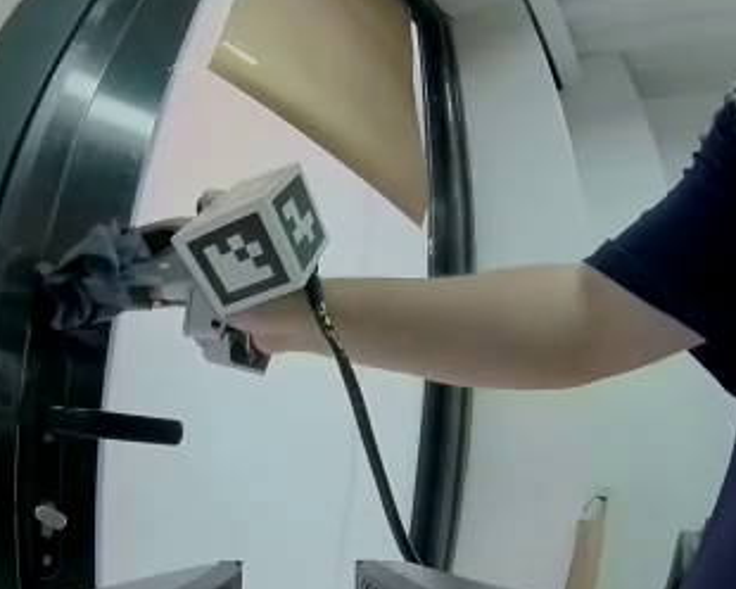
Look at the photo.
What depth would a depth sensor at the camera report for point (176, 317)? Tell me briefly. Point (176, 317) is at a depth of 14.4 in.
Which is closer to where the photo was taken from, point (188, 509) or point (134, 274)? Tell me briefly. Between point (188, 509) and point (134, 274), the one that comes first in depth is point (134, 274).
How far is point (452, 290) from me, looking through this camera? Tell me briefly. The depth of point (452, 290) is 10.8 in.
How far is point (188, 509) located from point (350, 96)? Tell me briefly. Measured in 3D, the distance from point (188, 509) to point (350, 96) is 30.0 in.
